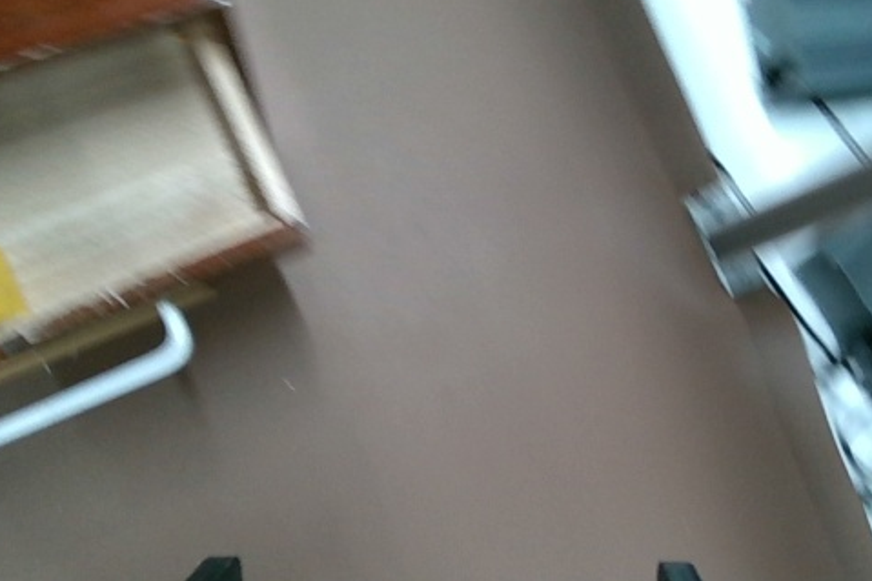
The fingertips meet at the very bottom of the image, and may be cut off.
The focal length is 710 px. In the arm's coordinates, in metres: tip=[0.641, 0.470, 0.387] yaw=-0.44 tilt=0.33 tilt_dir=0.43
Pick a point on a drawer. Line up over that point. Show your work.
Drawer: at (101, 193)
Spot straight below the gripper: (378, 468)
Error right in the image ≈ -0.167 m
Error up in the image ≈ 0.171 m
Image right, in the arm's axes = (cos(yaw), sin(yaw)) = (cos(-0.44), sin(-0.44)) = (0.905, -0.426)
Image up, in the arm's axes = (-sin(yaw), cos(yaw)) = (0.426, 0.905)
Move = error right × image right + error up × image up = -0.167 × (0.905, -0.426) + 0.171 × (0.426, 0.905) = (-0.078, 0.226) m
New position = tip + move = (0.641, 0.470) + (-0.078, 0.226) = (0.563, 0.696) m
Distance to move = √((-0.078)² + 0.226²) = 0.239 m
Lined up before the move (within 0.02 m)? 0.239 ≥ 0.02, so no
